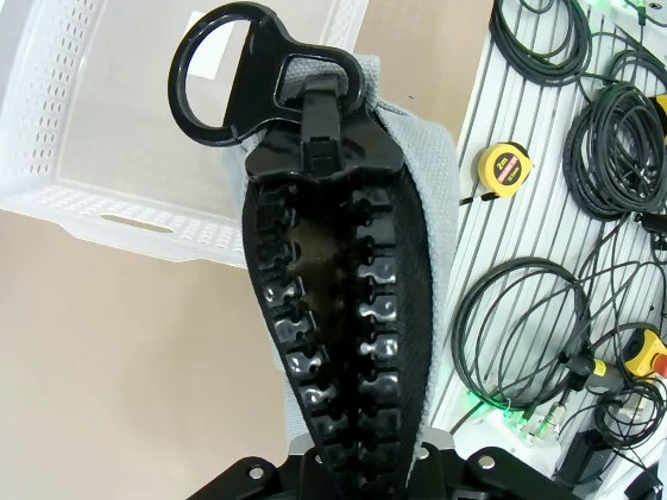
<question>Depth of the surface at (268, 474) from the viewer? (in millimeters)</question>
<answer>~100 millimeters.</answer>
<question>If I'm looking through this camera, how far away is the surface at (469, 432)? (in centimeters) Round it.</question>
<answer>~58 centimeters.</answer>
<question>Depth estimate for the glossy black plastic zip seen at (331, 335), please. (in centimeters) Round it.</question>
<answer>~9 centimeters.</answer>
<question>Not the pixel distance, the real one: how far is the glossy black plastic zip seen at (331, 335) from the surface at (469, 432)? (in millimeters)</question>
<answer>~587 millimeters.</answer>
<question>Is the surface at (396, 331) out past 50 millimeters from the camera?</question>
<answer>Yes.</answer>
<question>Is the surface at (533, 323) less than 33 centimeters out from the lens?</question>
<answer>No.</answer>
